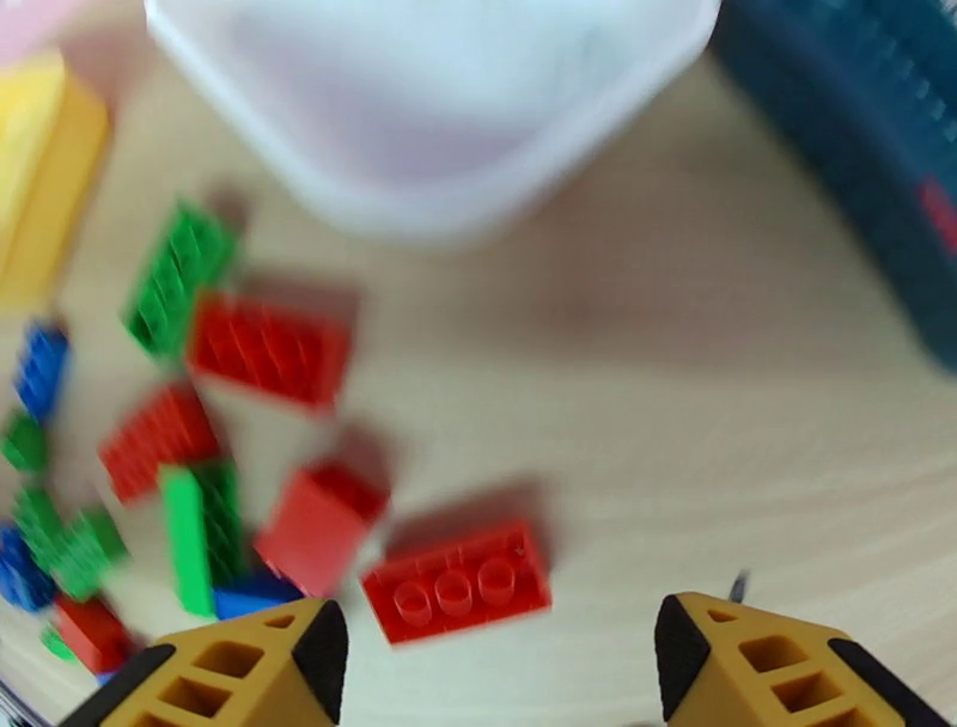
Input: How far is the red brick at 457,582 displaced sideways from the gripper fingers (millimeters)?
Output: left 15 mm
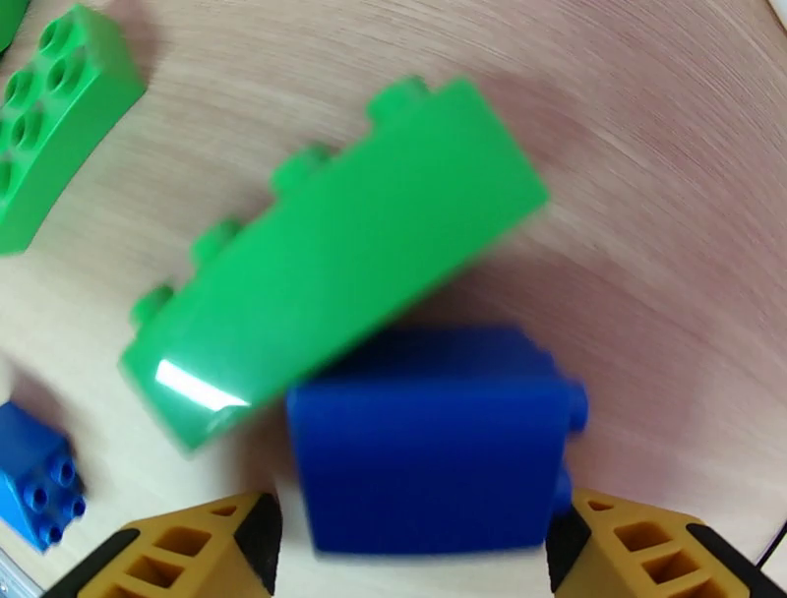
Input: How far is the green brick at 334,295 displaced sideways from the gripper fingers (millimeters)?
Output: left 11 mm
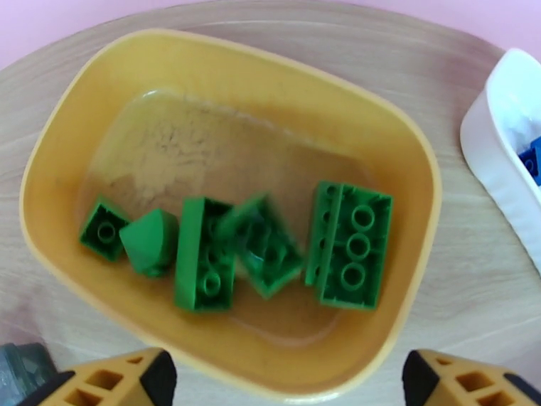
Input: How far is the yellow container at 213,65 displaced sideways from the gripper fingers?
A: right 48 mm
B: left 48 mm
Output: B
